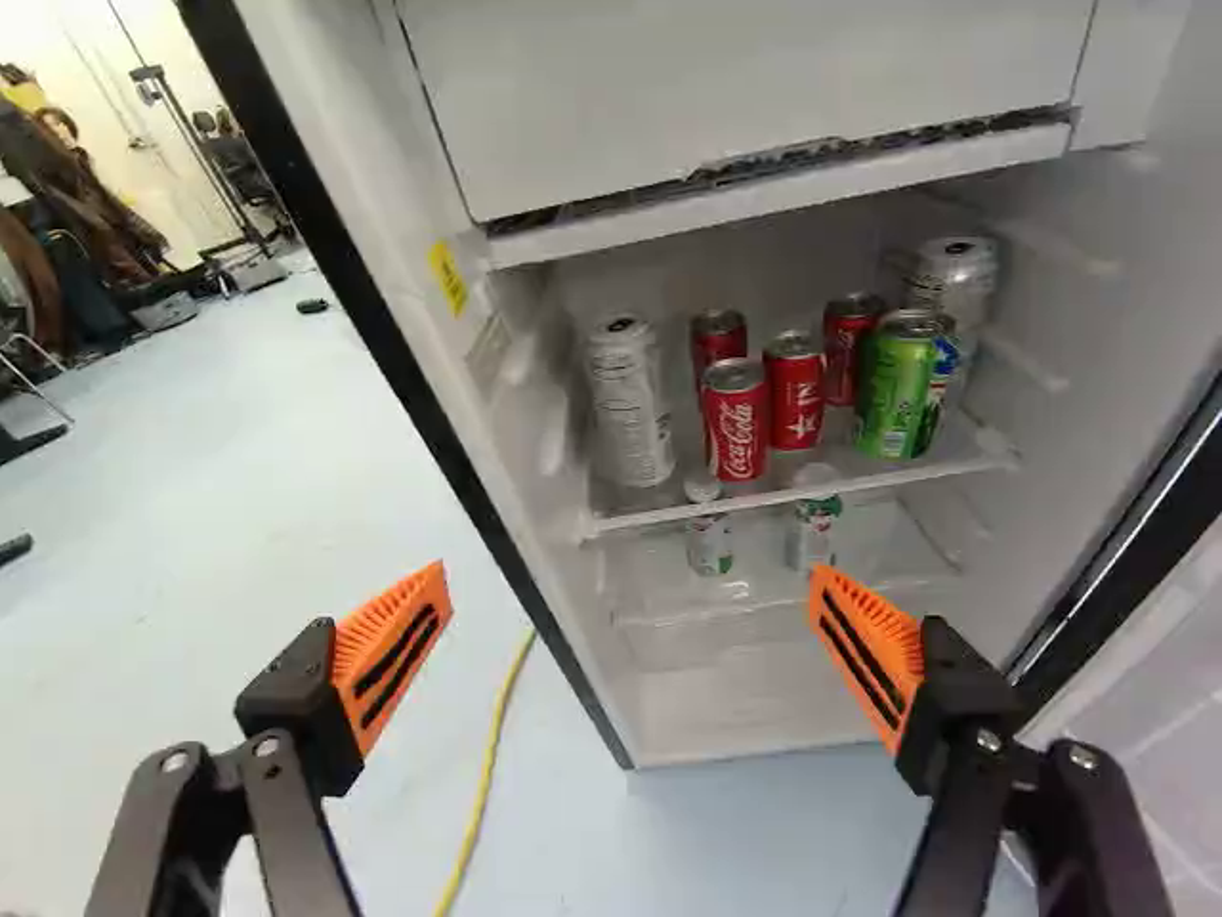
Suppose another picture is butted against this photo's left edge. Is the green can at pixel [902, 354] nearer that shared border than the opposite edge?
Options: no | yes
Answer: no
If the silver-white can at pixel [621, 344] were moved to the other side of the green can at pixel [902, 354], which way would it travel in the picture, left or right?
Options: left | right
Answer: right
